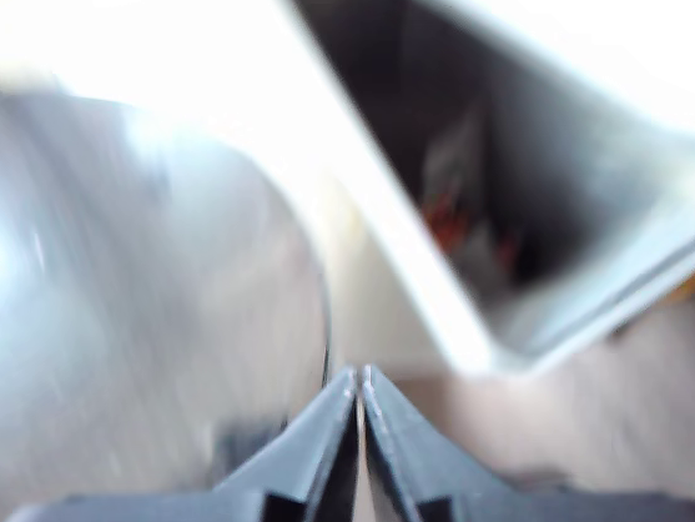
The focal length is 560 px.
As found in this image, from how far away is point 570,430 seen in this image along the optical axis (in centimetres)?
98.4

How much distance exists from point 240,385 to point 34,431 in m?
0.10

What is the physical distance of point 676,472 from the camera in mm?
994

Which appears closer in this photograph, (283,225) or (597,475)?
(283,225)

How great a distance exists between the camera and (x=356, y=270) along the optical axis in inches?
13.06

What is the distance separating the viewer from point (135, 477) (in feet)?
0.86

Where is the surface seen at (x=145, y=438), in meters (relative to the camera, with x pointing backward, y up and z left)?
(-0.267, -0.084, 0.095)

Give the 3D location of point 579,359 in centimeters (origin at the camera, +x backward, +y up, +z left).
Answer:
(-102.5, -17.8, -42.0)

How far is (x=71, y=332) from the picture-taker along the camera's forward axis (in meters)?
0.28

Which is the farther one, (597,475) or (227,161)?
(597,475)

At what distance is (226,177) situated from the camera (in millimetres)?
308

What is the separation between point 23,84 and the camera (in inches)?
11.87

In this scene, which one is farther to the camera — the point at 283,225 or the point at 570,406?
the point at 570,406

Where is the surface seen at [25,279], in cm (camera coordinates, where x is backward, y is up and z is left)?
(-27.9, -0.9, 15.8)

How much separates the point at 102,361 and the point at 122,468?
5.1cm

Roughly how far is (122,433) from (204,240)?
102 millimetres

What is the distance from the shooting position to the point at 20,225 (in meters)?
0.28

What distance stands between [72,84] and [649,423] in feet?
3.47

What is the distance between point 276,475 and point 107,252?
0.24m

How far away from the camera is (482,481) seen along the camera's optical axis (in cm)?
7.9

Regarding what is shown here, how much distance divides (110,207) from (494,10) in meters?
0.25
